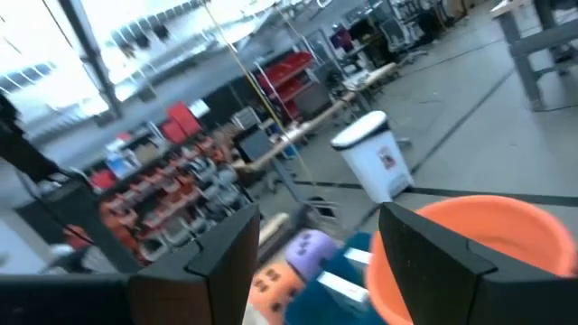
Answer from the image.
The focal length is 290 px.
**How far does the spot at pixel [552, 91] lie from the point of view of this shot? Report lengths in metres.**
Its depth is about 2.332m.

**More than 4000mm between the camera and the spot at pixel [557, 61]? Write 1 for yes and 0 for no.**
0

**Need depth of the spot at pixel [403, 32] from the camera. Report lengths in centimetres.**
I'd estimate 538.2cm.

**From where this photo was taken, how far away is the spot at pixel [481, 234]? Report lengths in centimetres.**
Its depth is about 31.3cm.

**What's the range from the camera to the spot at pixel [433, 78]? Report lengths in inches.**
It's 171.2in away.

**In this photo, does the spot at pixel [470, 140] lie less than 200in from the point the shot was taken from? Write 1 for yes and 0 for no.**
1

